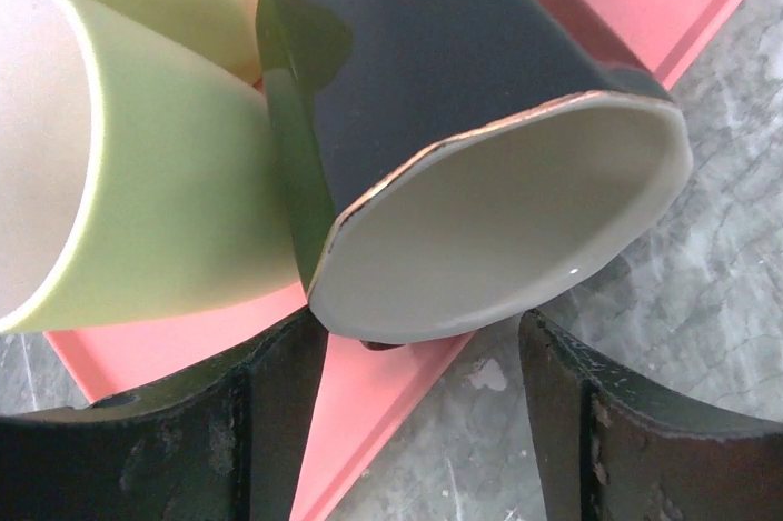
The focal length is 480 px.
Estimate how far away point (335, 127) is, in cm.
9.2
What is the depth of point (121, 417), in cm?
6.3
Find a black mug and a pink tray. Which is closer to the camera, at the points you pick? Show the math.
Black mug: at (426, 70), depth ≈ 8.9 cm
Pink tray: at (665, 20), depth ≈ 14.7 cm
Depths: 8.9 < 14.7
Closer: black mug
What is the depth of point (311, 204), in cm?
9.8
